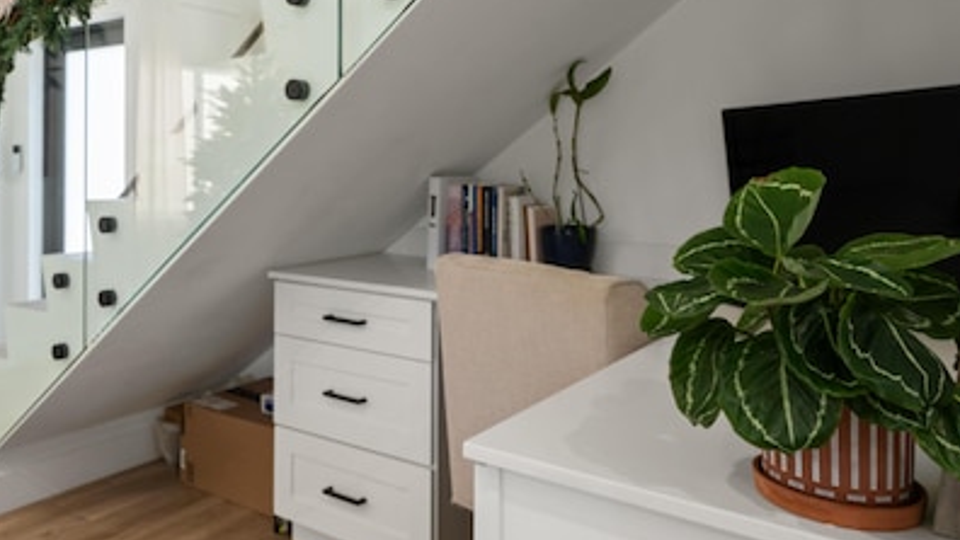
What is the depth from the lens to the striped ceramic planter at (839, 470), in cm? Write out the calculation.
Opposite edges: (753, 459), (926, 503)
Physical span across the view ≈ 19.3 cm
Span in pixels = sqrt((926 - 753)^2 + (503 - 459)^2) = 179 px
Focal length ≈ 840 px
Distance from the camera = focal length * physical span / span in pixels = 840 * 19.3 / 179 = 90.6 cm
